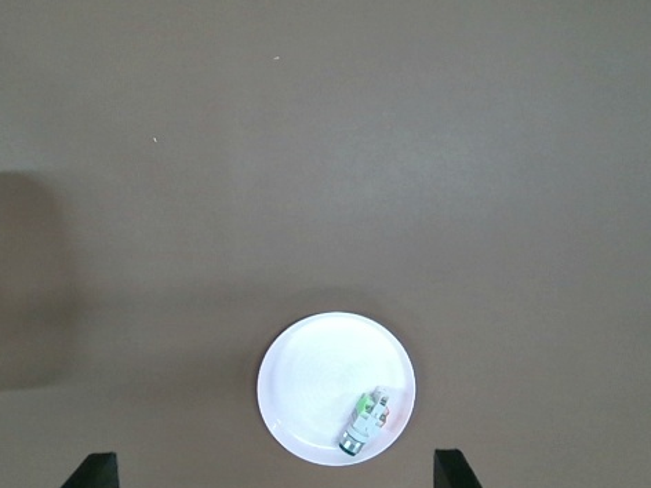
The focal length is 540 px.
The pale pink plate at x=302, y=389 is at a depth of 62.4 cm.
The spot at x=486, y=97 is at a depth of 62.0 cm.
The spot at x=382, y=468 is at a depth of 63.9 cm.
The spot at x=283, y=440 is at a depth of 61.7 cm.
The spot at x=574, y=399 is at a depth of 64.1 cm.
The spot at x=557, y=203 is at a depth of 62.8 cm.
